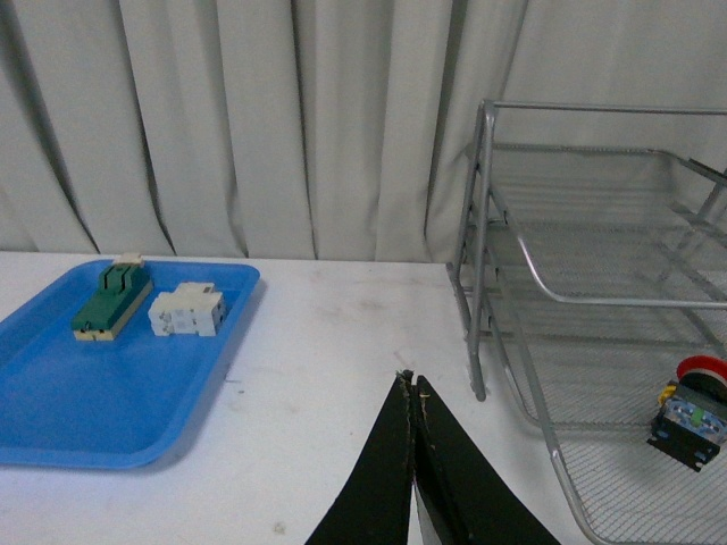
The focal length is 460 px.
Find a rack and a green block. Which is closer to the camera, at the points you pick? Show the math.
Rack: at (483, 251), depth ≈ 44.4 cm
Green block: at (111, 308), depth ≈ 52.9 cm
Compare the depths: 44.4 < 52.9
Closer to the camera: rack
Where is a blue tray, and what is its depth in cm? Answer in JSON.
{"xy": [68, 392], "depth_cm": 46.3}
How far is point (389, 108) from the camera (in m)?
0.567
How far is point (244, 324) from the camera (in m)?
0.575
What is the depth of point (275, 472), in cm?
38.6
